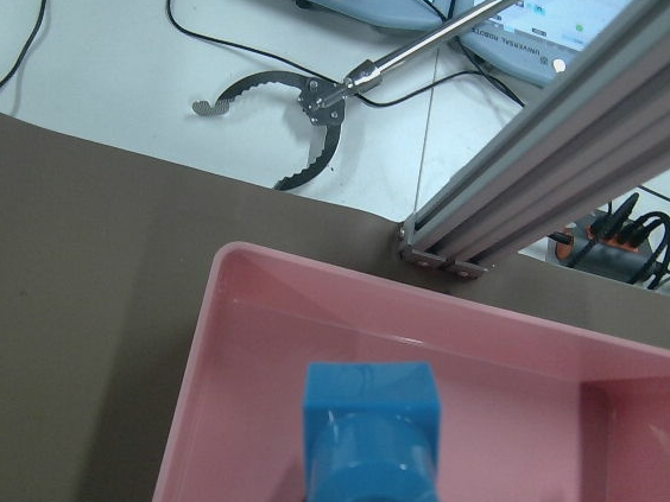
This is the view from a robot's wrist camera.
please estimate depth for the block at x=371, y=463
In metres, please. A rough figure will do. About 0.14 meters.
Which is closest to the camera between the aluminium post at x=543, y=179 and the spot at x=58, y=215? The aluminium post at x=543, y=179.
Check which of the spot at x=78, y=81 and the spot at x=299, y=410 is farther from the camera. The spot at x=78, y=81.
